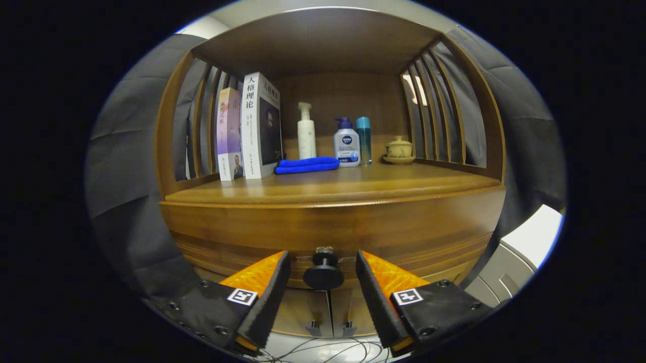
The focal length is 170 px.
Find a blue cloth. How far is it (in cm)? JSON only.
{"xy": [315, 164], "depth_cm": 34.1}
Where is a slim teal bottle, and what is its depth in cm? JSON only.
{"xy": [362, 121], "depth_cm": 37.6}
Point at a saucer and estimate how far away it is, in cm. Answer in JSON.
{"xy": [397, 160], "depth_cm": 38.4}
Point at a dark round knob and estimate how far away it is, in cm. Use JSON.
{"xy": [321, 276], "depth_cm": 12.4}
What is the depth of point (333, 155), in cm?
49.2
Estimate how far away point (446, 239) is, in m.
0.161
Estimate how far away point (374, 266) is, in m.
0.115
